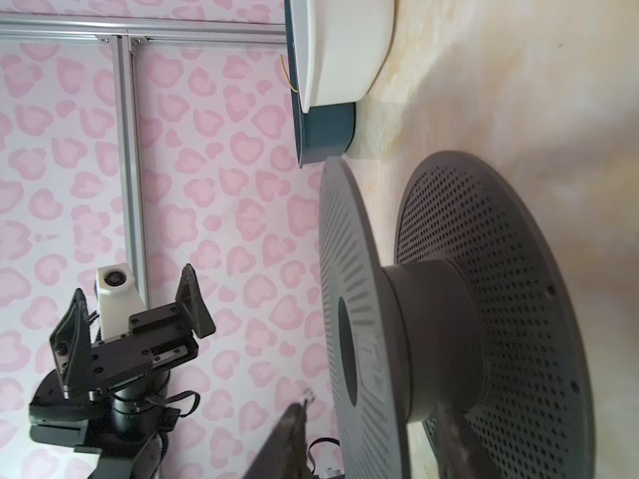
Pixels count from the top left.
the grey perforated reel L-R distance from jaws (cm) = right 5.7
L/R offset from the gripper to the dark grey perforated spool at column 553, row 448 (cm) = right 6.8
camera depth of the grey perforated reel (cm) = 15.9
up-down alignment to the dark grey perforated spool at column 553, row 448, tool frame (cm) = down 3.5
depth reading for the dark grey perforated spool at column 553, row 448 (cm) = 12.4
